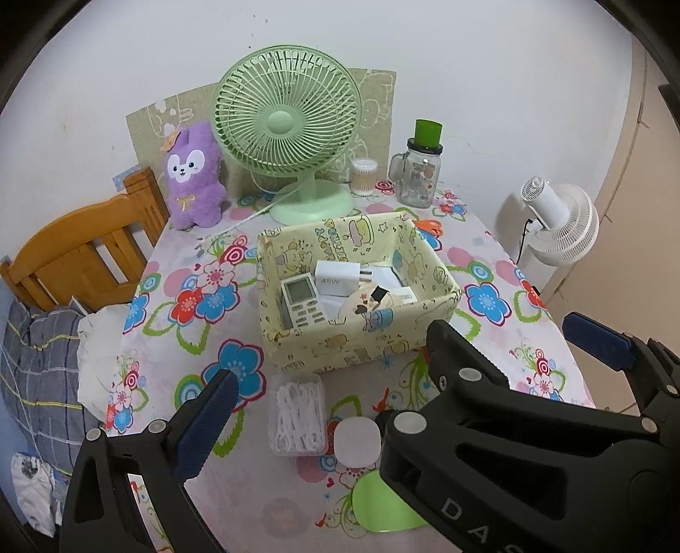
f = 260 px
> i need the depth for the spot at pixel x=496, y=103
Approximately 45.5 centimetres
> Tell me if the spot at pixel x=430, y=177 is beyond 70 centimetres from the camera.
No
> What's the distance from my viewpoint to the spot at pixel x=566, y=306?
Approximately 101.5 centimetres
> From where this photo was taken, how far away is the spot at pixel x=222, y=336?
Approximately 32.1 centimetres
> What is the distance between the camera and the spot at pixel x=474, y=383?
Approximately 6.4 centimetres
> Depth to the spot at pixel x=317, y=213, please.
Approximately 47.0 centimetres
> Kindly provide the distance between the spot at pixel x=496, y=103 and the spot at pixel x=474, y=383.
Approximately 75.8 centimetres
> Tell me how far it is between the spot at pixel x=222, y=336 and the spot at pixel x=369, y=280.
Approximately 21.0 centimetres
